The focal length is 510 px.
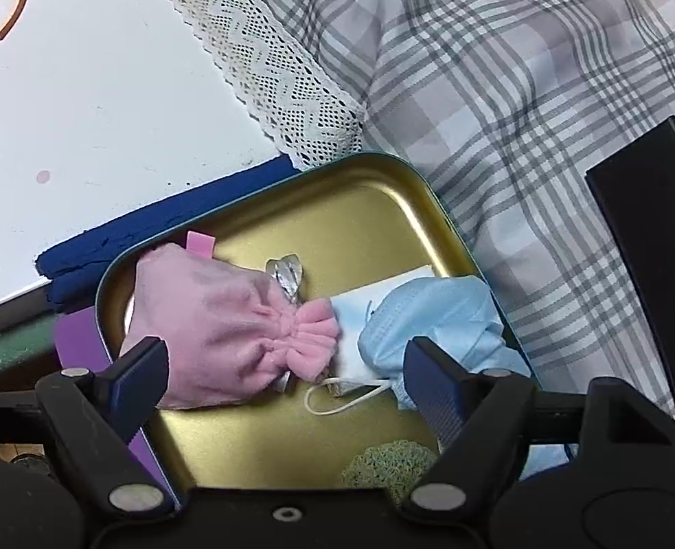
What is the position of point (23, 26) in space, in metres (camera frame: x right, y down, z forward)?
(-0.258, -0.202, 0.329)

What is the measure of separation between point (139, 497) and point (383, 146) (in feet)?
0.900

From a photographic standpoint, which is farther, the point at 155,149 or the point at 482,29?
the point at 155,149

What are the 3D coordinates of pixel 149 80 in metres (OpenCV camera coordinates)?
(-0.136, -0.140, 0.335)

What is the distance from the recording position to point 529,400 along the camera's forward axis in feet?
0.310

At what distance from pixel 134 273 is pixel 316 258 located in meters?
0.106

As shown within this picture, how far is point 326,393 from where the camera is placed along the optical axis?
0.930ft

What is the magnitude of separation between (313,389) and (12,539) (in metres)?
0.238

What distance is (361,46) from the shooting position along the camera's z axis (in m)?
0.300

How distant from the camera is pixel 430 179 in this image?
29.7cm

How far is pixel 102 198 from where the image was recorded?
1.001 feet

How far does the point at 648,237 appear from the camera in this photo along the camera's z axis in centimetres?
24.6

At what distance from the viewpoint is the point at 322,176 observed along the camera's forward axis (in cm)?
29.6

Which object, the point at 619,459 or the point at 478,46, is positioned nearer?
the point at 619,459

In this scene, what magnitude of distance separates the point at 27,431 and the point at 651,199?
0.288 meters

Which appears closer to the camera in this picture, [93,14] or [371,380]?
[371,380]

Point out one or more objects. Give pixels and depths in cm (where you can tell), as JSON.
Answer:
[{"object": "pink drawstring pouch", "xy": [217, 323], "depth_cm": 22.4}, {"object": "gold tin tray", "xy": [340, 205], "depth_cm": 31.4}, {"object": "light blue face mask", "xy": [437, 323]}]

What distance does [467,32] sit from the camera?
0.282 metres
